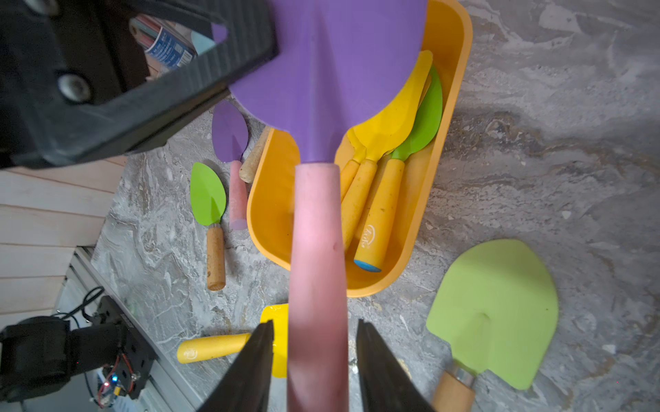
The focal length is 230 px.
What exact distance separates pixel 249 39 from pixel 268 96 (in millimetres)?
17

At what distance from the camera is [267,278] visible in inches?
11.68

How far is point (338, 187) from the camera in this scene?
0.09 meters

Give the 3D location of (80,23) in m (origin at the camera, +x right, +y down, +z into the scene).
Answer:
(-0.074, -0.053, 0.072)

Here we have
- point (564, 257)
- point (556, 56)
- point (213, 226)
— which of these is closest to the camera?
point (564, 257)

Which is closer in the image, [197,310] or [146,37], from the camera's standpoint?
[197,310]

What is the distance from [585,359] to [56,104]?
0.31 m

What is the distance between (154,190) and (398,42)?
514 millimetres

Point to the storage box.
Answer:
[453, 71]

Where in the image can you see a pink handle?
(317,267)

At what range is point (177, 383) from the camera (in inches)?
13.19

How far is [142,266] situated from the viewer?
429mm

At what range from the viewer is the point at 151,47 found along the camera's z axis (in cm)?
41.7

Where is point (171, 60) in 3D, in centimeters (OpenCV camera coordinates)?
(-28.1, -25.8, 44.6)

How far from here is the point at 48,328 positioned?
31.1cm

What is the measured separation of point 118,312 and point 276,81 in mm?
532

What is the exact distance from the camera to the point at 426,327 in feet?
0.68

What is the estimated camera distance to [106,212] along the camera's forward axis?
1.974ft

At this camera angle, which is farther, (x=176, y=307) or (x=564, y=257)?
(x=176, y=307)
